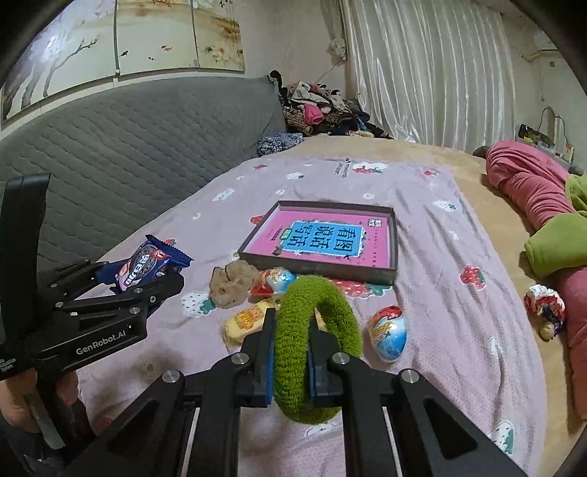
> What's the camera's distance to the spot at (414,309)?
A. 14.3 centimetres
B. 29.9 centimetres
B
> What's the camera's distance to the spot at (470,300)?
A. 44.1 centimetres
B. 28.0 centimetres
B
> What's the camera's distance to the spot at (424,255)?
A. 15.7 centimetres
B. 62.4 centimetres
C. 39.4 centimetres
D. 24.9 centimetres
C
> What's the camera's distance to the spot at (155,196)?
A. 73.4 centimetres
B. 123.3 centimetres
A
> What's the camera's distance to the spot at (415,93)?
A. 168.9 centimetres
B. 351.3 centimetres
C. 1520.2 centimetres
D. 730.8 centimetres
A
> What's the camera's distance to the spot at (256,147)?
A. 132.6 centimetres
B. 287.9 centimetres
A
